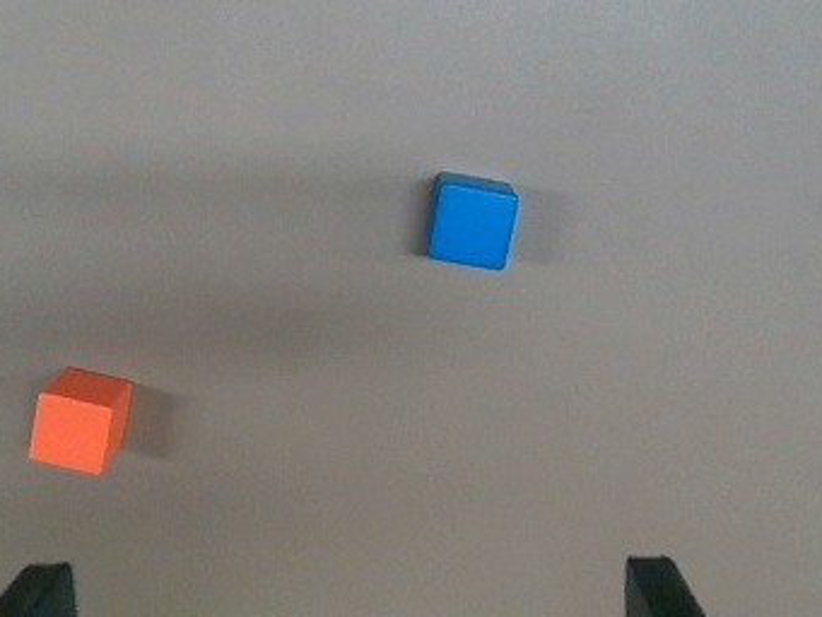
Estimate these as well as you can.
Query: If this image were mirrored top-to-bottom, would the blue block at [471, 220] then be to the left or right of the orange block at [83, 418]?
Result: right
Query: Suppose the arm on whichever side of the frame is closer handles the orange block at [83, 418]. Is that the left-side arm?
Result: yes
